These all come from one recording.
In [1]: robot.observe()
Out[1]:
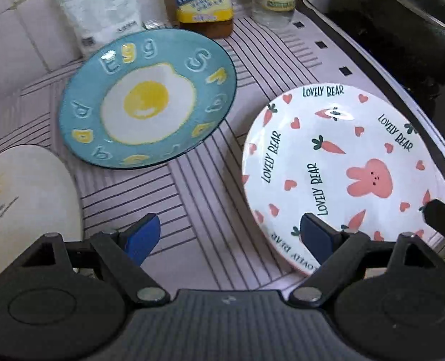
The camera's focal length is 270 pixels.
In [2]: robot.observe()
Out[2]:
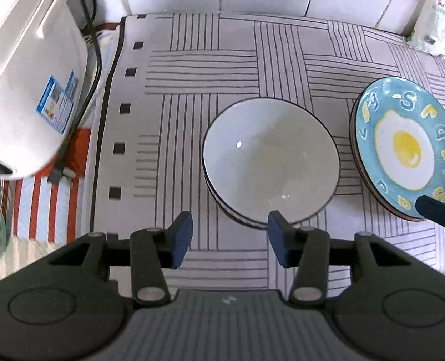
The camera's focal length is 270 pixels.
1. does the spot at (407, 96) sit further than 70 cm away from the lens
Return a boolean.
false
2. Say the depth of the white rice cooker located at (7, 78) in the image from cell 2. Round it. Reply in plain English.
Its depth is about 16 cm.
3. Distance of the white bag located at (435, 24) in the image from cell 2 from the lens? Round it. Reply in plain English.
Somewhere near 30 cm.
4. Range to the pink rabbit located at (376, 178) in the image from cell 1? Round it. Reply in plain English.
The depth is 23 cm.
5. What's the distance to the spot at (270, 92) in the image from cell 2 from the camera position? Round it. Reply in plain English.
About 34 cm from the camera.
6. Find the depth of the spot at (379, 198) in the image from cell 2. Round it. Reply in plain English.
Maybe 26 cm.
